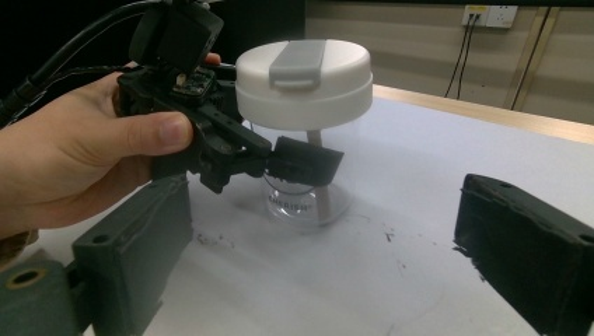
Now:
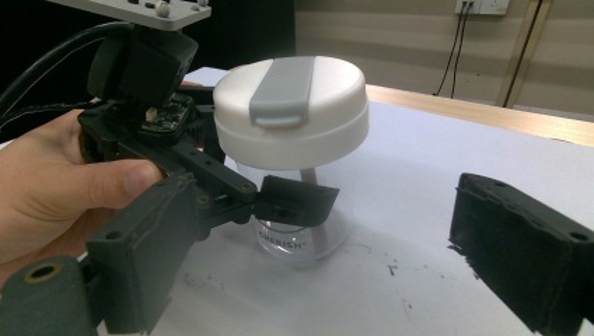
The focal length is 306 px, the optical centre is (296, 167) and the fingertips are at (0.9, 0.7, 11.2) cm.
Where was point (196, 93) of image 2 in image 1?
[217, 69]
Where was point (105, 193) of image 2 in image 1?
[142, 140]
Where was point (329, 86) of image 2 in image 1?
[339, 58]
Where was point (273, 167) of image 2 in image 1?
[286, 127]
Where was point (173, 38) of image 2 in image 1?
[205, 9]
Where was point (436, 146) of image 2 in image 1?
[438, 137]
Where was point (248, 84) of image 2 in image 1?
[268, 56]
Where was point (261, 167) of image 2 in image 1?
[275, 127]
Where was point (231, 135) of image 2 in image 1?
[251, 97]
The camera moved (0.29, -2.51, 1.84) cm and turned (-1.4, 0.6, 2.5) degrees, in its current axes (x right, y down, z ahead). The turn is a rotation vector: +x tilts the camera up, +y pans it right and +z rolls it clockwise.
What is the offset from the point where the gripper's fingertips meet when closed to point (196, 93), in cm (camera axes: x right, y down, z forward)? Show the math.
Match in image 1: (217, 69)
Lens distortion: small
Corrected for the turn = (217, 69) rotated by (1.4, -0.6, -2.5) degrees = (209, 64)
Shift in y = 64 - 93 = -29 px
Pixels from centre = 64 - 167 = -103 px
Depth = (focal length * move down - pixels from centre * move ahead) / shift = (306 * (-2.51) - (-103) * 1.84) / (-29) = (-768.06 - (-189.52)) / (-29) = -578.54 / (-29) = 19.9 cm
Right of the camera = (x - centre x) * depth / focal length = (196 - 296) * 19.9 / 306 = -6.5 cm
Down from the camera = (y - centre y) * depth / focal length = (93 - 167) * 19.9 / 306 = -4.8 cm
From the fingertips = (right, down, depth) - fingertips = (-6.5, -4.8, 19.9) - (0.9, 0.7, 11.2) = (-7.4, -5.5, 8.7) cm
Between the fingers? no
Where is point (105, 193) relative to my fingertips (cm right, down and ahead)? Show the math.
Match in image 1: (142, 140)
Lens distortion: small
Corrected for the turn = (142, 140) rotated by (1.4, -0.6, -2.5) degrees = (136, 139)
Shift in y = 139 - 193 = -54 px
Pixels from centre = 139 - 167 = -28 px
Depth = (focal length * move down - pixels from centre * move ahead) / shift = (306 * (-2.51) - (-28) * 1.84) / (-54) = (-768.06 - (-51.52)) / (-54) = -716.54 / (-54) = 13.3 cm
Right of the camera = (x - centre x) * depth / focal length = (105 - 296) * 13.3 / 306 = -8.3 cm
Down from the camera = (y - centre y) * depth / focal length = (193 - 167) * 13.3 / 306 = 1.1 cm
From the fingertips = (right, down, depth) - fingertips = (-8.3, 1.1, 13.3) - (0.9, 0.7, 11.2) = (-9.2, 0.4, 2.1) cm
Between the fingers? no
